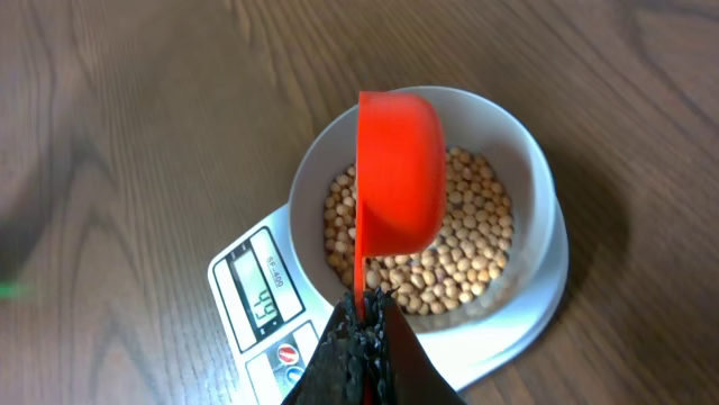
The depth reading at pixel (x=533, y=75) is 26.0 cm.
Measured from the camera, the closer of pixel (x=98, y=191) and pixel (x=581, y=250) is pixel (x=581, y=250).
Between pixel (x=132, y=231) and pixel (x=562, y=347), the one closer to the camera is pixel (x=562, y=347).
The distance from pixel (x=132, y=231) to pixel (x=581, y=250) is 35.1 cm.
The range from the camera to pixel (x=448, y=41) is 29.3 cm.
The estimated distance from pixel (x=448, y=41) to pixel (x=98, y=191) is 35.5 cm.
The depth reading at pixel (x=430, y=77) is 28.6 cm.
